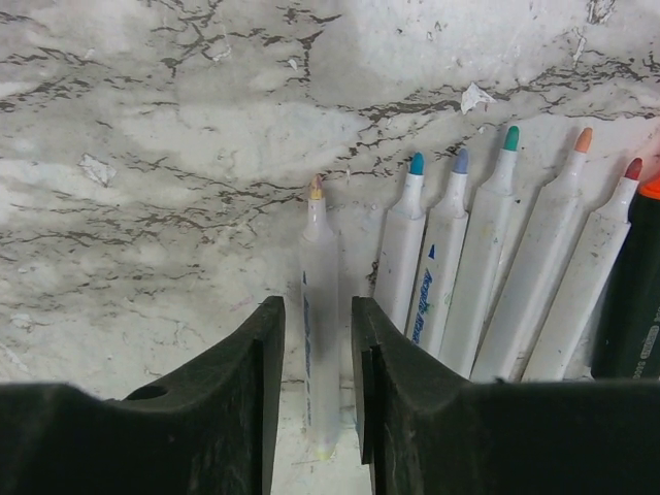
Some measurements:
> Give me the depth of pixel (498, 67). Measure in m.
Approximately 0.13 m
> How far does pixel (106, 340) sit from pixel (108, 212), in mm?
Approximately 51 mm
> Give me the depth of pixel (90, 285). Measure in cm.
Approximately 16 cm
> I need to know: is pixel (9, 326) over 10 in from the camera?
No
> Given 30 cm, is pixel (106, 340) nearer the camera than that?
Yes
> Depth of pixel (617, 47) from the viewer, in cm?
Approximately 13 cm
